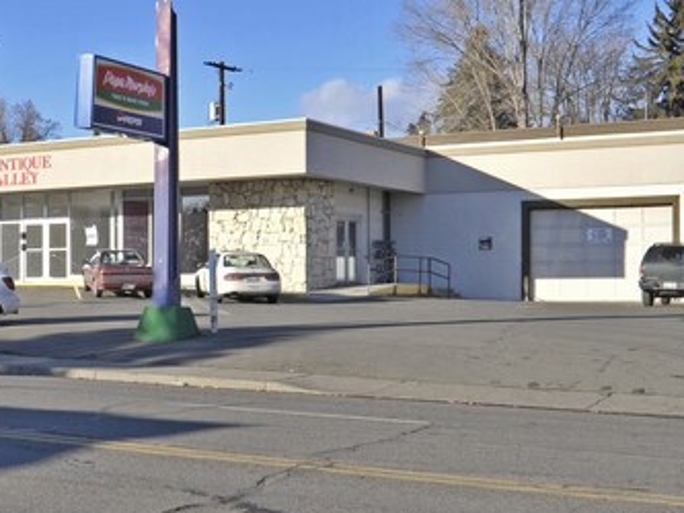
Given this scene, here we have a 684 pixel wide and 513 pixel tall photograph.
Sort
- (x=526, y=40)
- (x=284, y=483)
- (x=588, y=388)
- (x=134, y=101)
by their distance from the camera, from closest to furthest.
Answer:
(x=284, y=483) → (x=588, y=388) → (x=134, y=101) → (x=526, y=40)

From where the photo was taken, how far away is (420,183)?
129 ft

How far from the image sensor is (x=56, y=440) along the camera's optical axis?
10.3 meters

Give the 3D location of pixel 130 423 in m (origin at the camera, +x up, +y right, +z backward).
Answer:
(-1.61, -2.03, -11.53)

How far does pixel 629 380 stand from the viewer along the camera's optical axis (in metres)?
16.5

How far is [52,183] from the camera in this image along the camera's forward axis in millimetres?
37578

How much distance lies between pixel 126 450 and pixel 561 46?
47.7 m

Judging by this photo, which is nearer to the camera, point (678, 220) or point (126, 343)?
point (126, 343)

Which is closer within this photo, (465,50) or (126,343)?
(126,343)

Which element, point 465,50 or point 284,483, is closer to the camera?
point 284,483

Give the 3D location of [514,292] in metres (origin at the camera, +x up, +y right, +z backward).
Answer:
(-1.06, 5.14, -38.73)

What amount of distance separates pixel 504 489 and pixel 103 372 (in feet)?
31.5

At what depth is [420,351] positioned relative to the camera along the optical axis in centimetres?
1903

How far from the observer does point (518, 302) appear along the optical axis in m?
34.9

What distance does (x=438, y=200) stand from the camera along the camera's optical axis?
3988 cm

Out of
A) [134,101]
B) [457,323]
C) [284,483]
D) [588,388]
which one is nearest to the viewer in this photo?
[284,483]

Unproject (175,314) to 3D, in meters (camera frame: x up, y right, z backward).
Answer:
(-1.01, -2.84, -20.50)

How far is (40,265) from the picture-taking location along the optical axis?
132ft

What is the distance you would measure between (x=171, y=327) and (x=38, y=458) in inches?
436

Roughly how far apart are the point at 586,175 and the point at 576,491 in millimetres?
29830

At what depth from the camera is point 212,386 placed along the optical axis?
16.1 metres

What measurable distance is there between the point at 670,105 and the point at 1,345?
58240 mm

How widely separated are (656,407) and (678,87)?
60.4 metres
